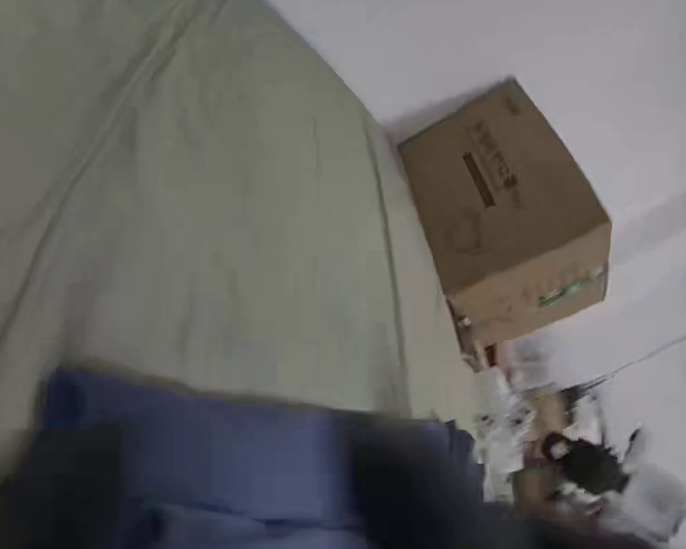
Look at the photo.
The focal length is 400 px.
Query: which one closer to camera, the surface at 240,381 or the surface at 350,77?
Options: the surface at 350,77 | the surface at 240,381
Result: the surface at 240,381
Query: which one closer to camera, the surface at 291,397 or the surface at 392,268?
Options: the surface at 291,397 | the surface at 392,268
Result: the surface at 291,397
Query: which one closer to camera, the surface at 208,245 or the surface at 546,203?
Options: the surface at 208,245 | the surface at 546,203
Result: the surface at 208,245
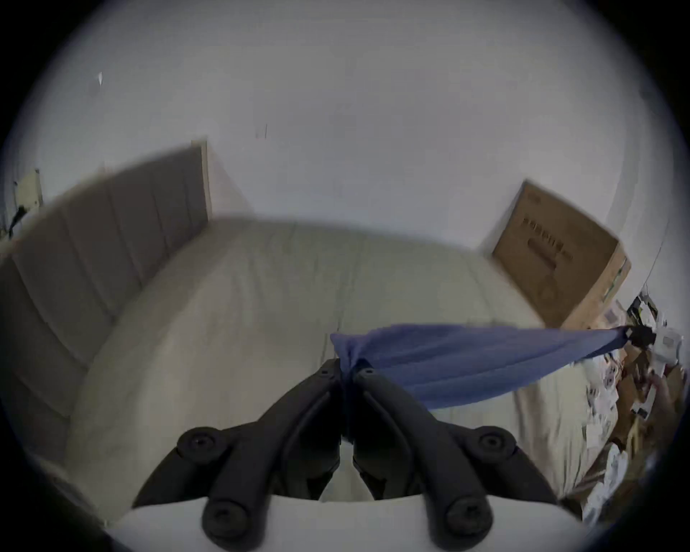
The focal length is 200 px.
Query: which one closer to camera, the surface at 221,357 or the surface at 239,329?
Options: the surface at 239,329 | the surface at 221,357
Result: the surface at 221,357
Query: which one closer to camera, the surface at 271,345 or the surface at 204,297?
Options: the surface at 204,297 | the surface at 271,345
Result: the surface at 271,345
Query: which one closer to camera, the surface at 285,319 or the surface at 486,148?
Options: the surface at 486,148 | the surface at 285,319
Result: the surface at 285,319
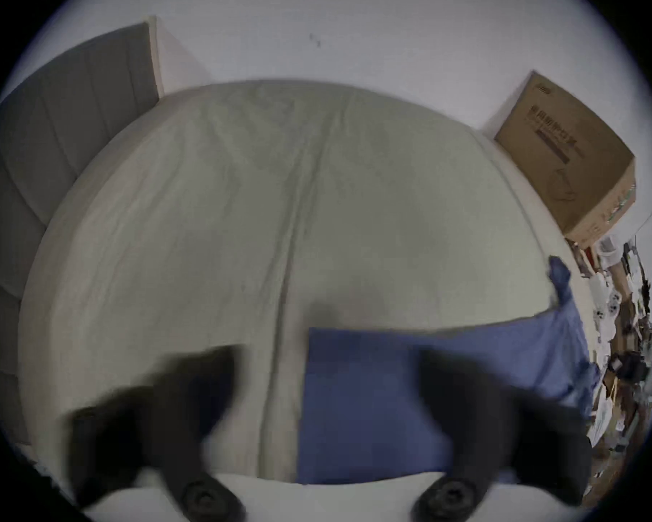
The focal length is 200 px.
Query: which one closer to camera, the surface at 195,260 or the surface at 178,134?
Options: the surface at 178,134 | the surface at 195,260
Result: the surface at 195,260
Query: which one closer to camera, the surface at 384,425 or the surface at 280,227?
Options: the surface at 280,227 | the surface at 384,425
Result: the surface at 384,425
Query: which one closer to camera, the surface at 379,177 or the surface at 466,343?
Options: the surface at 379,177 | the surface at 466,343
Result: the surface at 466,343
